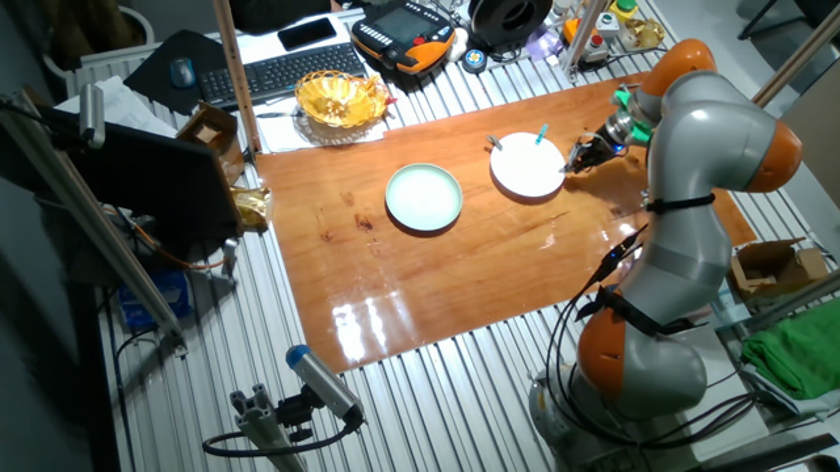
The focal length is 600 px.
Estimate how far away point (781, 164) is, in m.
0.900
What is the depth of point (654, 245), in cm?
97.2
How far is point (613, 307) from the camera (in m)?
0.989
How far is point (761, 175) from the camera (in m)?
0.907
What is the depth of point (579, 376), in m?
1.003
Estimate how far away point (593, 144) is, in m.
1.466
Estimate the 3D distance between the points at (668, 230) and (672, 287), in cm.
9.2
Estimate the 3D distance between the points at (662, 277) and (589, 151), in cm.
60.1
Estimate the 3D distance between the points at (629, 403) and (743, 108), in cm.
50.5
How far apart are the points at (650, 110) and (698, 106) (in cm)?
40.7
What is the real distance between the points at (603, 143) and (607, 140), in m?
0.013
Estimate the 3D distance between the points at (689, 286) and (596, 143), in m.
0.603
